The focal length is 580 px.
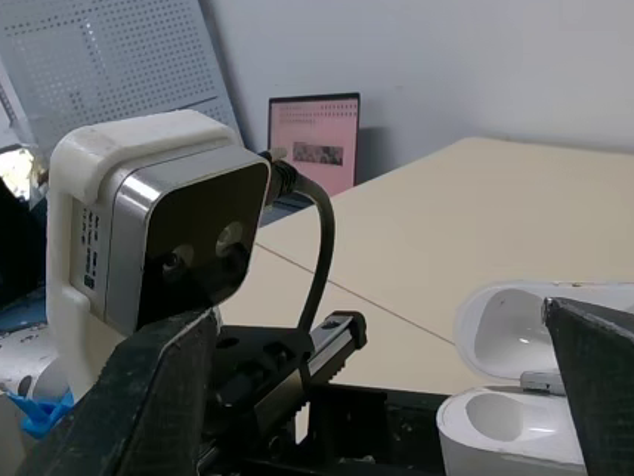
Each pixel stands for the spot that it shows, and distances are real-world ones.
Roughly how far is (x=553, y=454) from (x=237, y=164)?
8.7 centimetres

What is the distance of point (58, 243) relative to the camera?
0.413 feet

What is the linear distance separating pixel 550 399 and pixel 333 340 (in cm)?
7.5

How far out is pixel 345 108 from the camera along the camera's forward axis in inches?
39.12

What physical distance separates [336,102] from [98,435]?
981 mm

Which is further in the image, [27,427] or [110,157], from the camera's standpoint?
[27,427]

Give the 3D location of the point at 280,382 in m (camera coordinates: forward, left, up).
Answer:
(0.142, 0.009, -0.036)

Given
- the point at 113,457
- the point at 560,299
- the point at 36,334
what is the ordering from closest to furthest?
the point at 113,457 < the point at 560,299 < the point at 36,334

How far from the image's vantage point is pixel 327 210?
0.610ft

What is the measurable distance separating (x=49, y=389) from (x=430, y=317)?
0.312 metres

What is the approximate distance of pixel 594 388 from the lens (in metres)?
0.082

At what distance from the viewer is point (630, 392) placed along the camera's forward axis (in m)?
0.072

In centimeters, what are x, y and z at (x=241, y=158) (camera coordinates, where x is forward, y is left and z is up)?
(13.4, 1.7, 1.8)

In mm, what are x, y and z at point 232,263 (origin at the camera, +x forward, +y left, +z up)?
(139, 20, -6)

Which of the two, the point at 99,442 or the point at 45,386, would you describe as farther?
the point at 45,386

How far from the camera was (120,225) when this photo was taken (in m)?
0.116

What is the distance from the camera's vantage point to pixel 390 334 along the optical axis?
42.6cm

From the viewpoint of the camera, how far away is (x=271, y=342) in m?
0.152

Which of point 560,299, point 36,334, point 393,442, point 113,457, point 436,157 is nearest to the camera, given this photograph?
point 113,457

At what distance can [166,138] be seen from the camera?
12.6 cm

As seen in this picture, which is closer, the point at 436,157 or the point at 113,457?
the point at 113,457

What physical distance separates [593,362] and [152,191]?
84mm

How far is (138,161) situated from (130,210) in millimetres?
12
